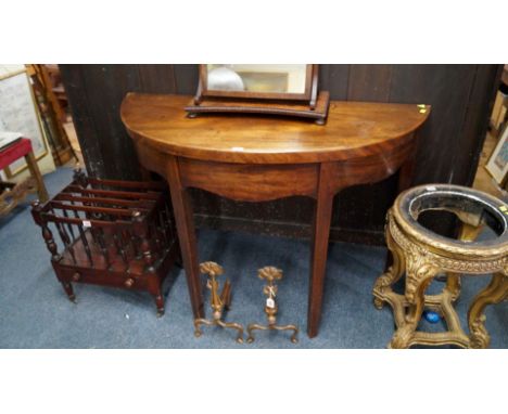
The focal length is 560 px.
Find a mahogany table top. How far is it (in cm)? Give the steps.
Position in the image: (270, 130)
Edge pixels: (127, 128), (414, 130)
Span in pixels = sqrt((414 - 127)^2 + (130 - 128)^2) = 287 px
Actual span ≈ 103.4 cm
Depth = focal length * actual span / span in pixels = 560 * 103.4 / 287 = 201.8 cm
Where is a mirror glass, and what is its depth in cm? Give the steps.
Position in the image: (257, 78)
Edge pixels: (206, 76), (305, 78)
Span in pixels = sqrt((305 - 206)^2 + (78 - 76)^2) = 99 px
Actual span ≈ 39.4 cm
Depth = focal length * actual span / span in pixels = 560 * 39.4 / 99 = 222.9 cm
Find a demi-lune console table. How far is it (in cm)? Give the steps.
Position in the image: (268, 163)
Edge pixels: (140, 163), (411, 163)
Span in pixels = 411 - 140 = 271 px
Actual span ≈ 96.4 cm
Depth = focal length * actual span / span in pixels = 560 * 96.4 / 271 = 199.2 cm
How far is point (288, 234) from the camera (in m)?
2.962
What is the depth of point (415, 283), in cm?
202.6
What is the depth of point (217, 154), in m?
1.910
